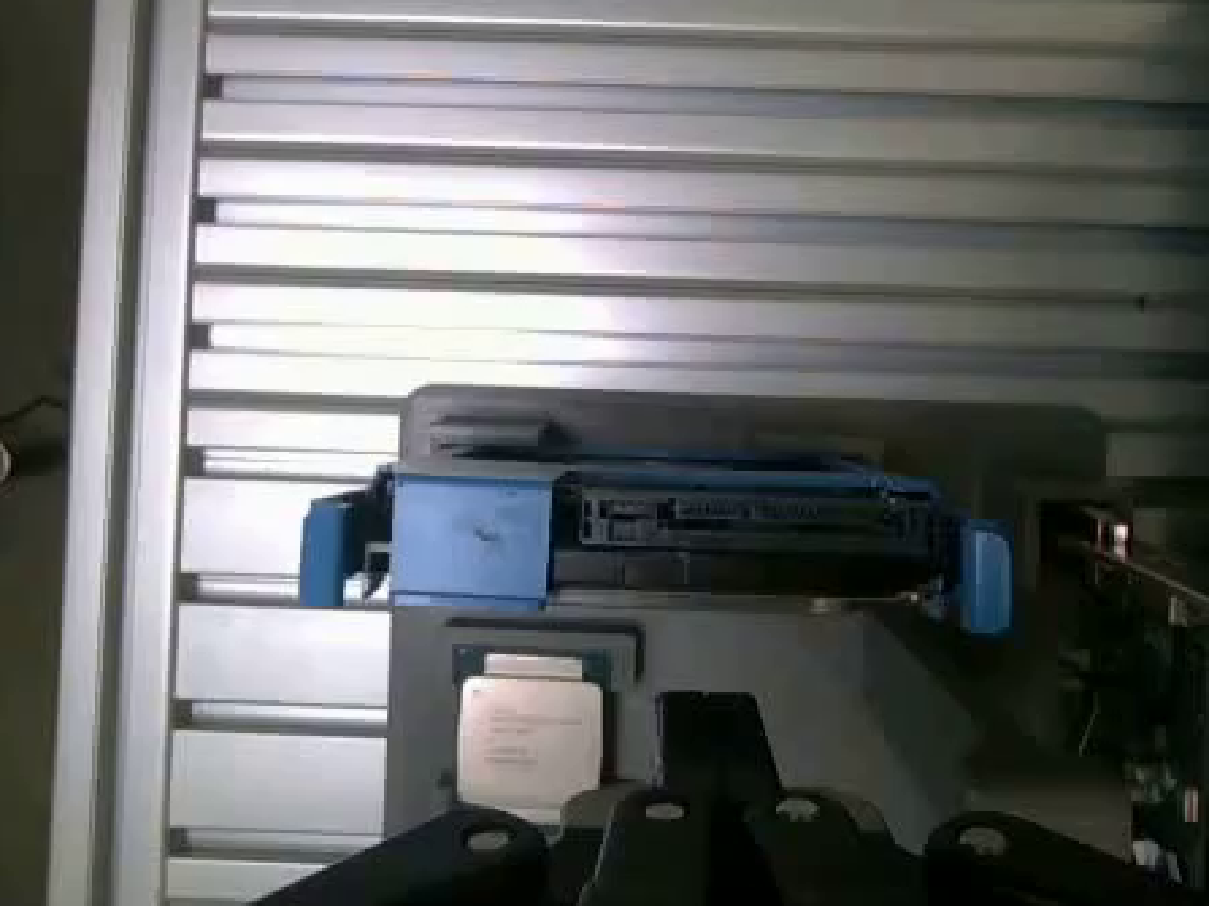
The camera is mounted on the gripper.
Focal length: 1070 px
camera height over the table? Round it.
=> It's 0.33 m up.
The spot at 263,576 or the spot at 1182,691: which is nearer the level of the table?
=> The spot at 263,576 is lower.
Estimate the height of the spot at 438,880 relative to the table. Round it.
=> It's 0.24 m up.
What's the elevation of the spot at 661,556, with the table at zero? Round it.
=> It's 0.16 m up.
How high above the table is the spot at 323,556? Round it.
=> It's 0.16 m up.
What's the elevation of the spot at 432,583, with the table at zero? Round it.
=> It's 0.16 m up.
